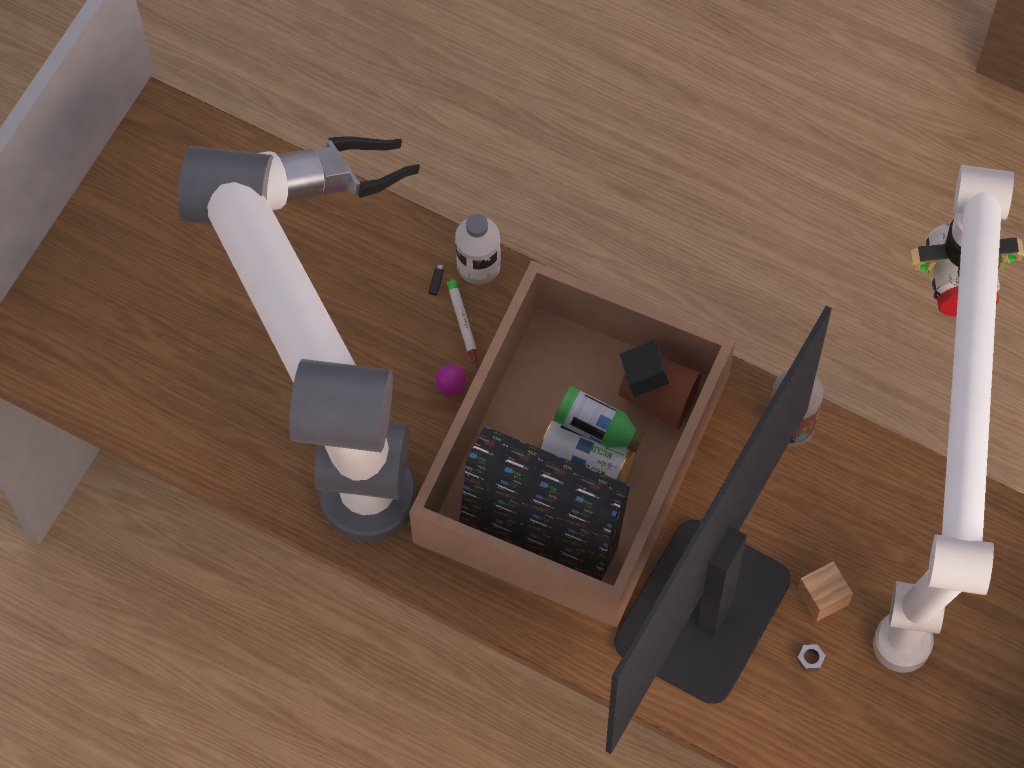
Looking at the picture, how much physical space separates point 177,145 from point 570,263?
92.7cm

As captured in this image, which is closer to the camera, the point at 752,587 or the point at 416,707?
the point at 752,587

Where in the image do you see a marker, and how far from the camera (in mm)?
[462,320], 3800 mm

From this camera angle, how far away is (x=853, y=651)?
11.888 ft

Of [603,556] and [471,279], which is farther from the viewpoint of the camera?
[471,279]

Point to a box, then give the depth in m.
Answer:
[644, 368], 3.650 m

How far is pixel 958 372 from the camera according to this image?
3.150 m

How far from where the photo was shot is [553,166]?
4.707m

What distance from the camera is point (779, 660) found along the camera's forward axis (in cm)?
362.0

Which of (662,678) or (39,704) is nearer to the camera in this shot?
(662,678)

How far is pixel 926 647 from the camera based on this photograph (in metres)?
3.588

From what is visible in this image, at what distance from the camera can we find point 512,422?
3.752 metres

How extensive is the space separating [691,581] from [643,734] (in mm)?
1041

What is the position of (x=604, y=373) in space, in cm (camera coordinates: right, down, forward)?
(12.8, -1.5, 377.9)

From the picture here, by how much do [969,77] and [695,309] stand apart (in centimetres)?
66.2

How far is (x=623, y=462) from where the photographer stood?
11.998 feet

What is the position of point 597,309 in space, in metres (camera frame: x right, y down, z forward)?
(0.117, -0.102, 3.735)

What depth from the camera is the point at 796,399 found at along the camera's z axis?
342.0cm

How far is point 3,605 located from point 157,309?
2.664ft
